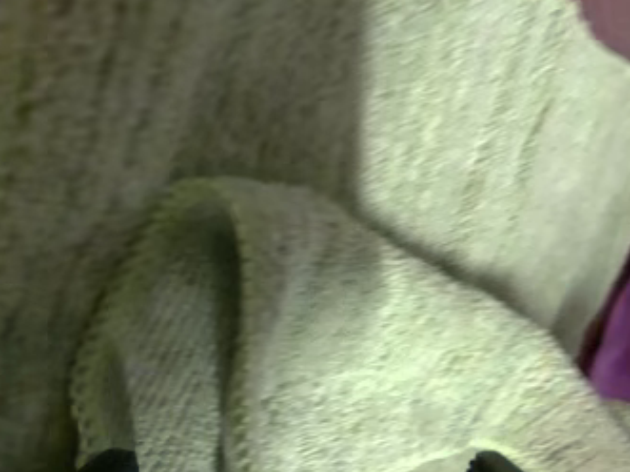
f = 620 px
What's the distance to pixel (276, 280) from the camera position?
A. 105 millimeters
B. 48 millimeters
A. 105 millimeters
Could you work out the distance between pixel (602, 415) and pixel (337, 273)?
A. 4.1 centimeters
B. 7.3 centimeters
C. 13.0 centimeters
C. 13.0 centimeters
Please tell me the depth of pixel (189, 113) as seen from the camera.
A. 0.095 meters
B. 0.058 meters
A. 0.095 meters
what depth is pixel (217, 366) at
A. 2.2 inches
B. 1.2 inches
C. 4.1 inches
C. 4.1 inches
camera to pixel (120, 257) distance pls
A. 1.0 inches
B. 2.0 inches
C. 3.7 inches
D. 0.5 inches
C. 3.7 inches
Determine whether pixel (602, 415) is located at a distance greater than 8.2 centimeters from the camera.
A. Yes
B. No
A. Yes
